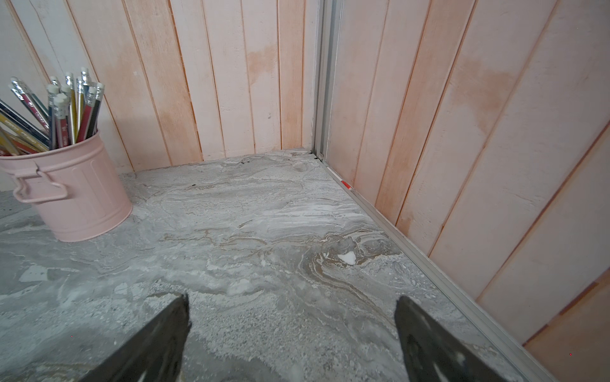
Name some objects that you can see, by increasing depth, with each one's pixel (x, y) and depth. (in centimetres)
- pencil: [61, 102], 21.1 cm
- pencil: [73, 124], 22.7 cm
- pencil: [79, 95], 23.7 cm
- pencil: [90, 101], 24.0 cm
- pink metal bucket: [77, 191], 24.9 cm

